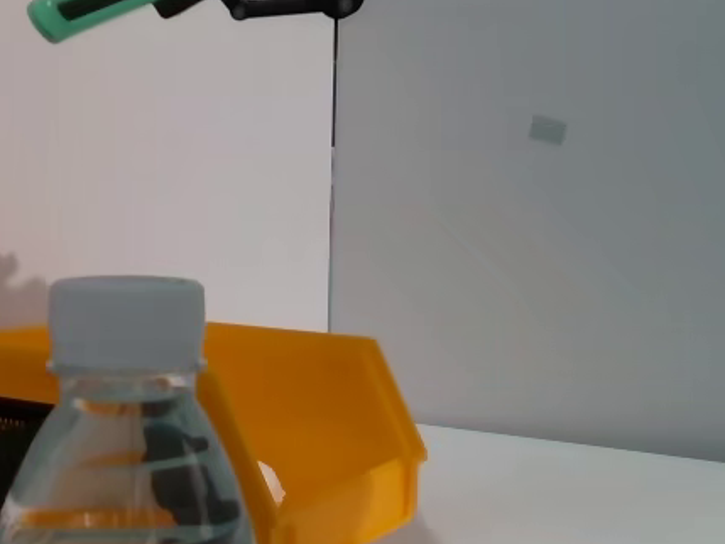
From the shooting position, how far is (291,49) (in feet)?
2.791

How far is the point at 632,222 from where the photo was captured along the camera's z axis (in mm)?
829

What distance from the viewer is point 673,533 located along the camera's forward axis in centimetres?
61.6

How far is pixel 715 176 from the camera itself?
0.806 m

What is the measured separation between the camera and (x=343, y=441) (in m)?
0.565

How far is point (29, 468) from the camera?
0.217m

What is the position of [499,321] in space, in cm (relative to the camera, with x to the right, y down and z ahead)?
(11.7, 4.3, 87.3)

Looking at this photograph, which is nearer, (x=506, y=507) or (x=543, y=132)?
(x=506, y=507)

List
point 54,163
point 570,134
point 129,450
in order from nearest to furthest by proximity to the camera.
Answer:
point 129,450 < point 54,163 < point 570,134

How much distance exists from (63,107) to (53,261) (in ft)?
0.305

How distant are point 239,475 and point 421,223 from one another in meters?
0.479

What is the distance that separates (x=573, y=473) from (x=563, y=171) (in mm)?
251

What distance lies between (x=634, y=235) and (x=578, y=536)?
12.00 inches

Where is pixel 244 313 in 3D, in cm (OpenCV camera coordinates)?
(-9.3, 3.3, 81.1)

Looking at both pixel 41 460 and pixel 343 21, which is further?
pixel 343 21

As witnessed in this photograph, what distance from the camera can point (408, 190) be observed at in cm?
89.5

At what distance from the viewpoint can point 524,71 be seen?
0.851 m
